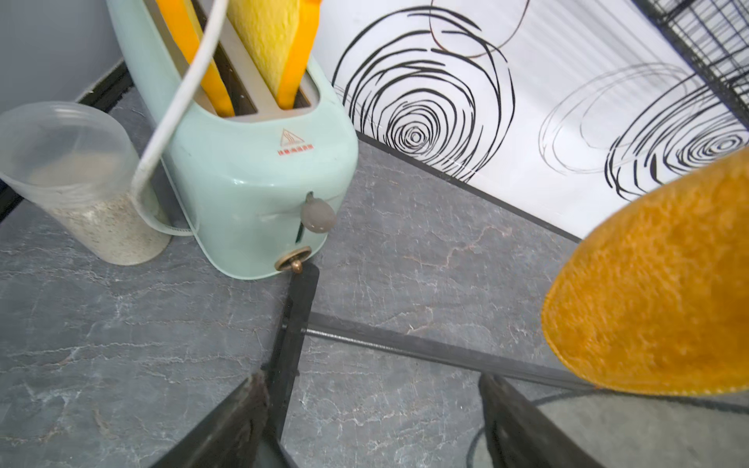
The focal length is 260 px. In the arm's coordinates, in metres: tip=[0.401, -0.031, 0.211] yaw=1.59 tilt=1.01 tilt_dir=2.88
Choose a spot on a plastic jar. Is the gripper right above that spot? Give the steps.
Plastic jar: pixel (68, 156)
Going straight down, the gripper lands at: (290, 384)
Offset right in the image ≈ -0.168 m
Offset up in the image ≈ 0.117 m
Image right, in the arm's axes = (cos(yaw), sin(yaw)) = (cos(1.59), sin(1.59)) = (-0.019, 1.000)
Image up, in the arm's axes = (-sin(yaw), cos(yaw)) = (-1.000, -0.019)
Move = offset right × image right + offset up × image up = -0.168 × (-0.019, 1.000) + 0.117 × (-1.000, -0.019) = (-0.114, -0.170) m
Goal = tip + move = (0.401, -0.031) + (-0.114, -0.170) = (0.287, -0.201) m
Length of the move = √((-0.114)² + (-0.170)²) = 0.205 m
Lined up (within 0.02 m)? 0.205 ≥ 0.02, so no
